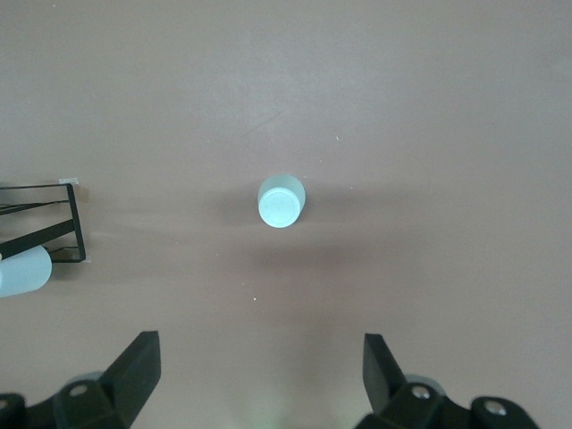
How far am I from the mint cup located at <281, 201>, measured at the fingertips?
A) 14 cm
B) 68 cm
C) 6 cm
D) 31 cm
D
